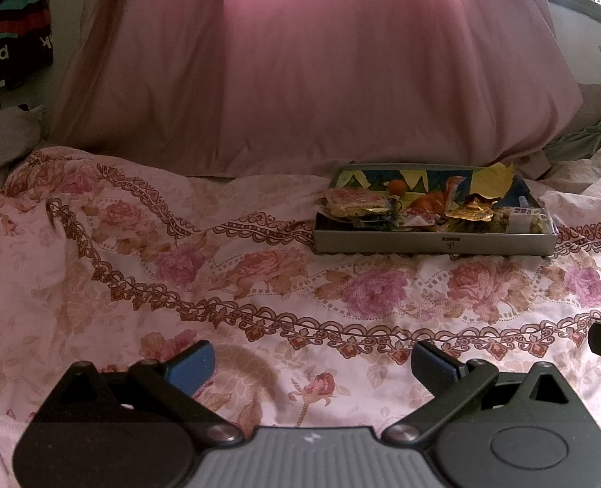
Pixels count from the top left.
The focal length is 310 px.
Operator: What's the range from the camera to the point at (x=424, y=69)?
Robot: 573 mm
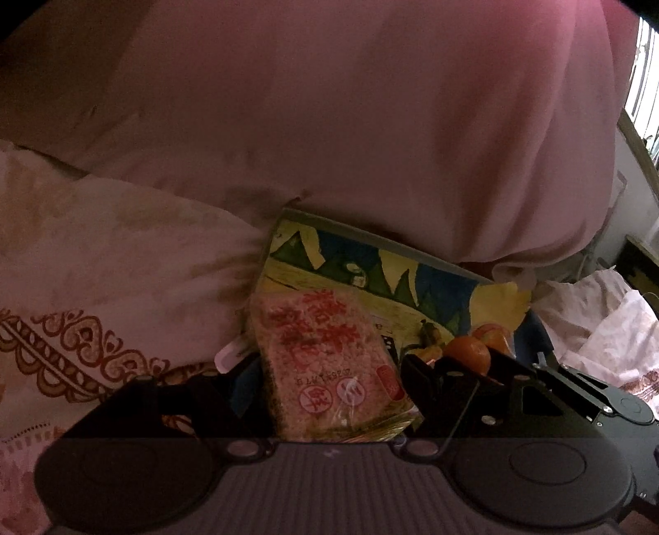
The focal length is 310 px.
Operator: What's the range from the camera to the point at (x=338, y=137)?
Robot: 405 mm
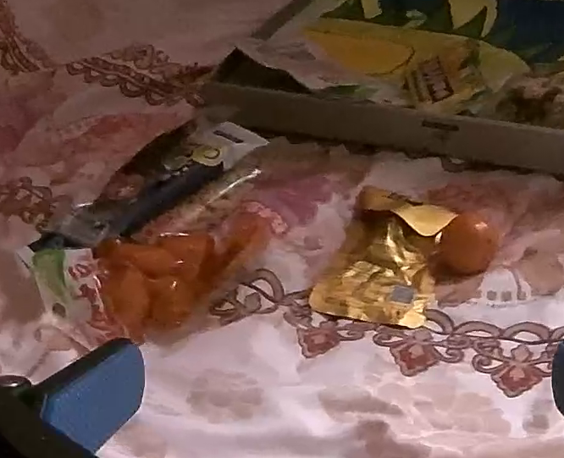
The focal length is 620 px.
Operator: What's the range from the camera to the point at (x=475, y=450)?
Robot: 247 mm
